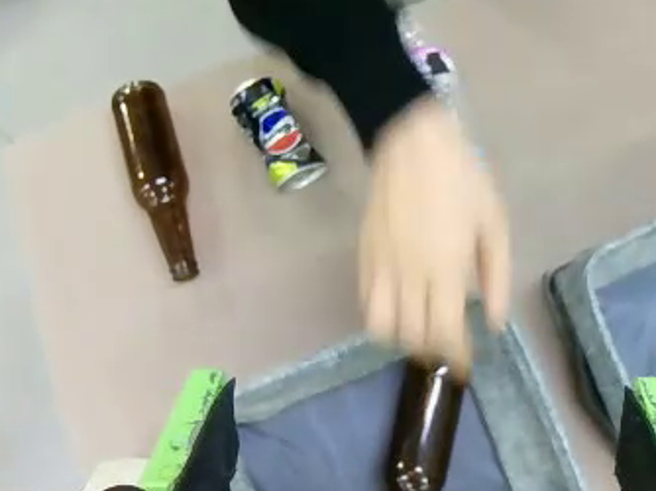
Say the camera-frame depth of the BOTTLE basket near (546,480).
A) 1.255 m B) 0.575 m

B

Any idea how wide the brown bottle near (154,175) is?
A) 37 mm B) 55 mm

B

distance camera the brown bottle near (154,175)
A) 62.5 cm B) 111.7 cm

A

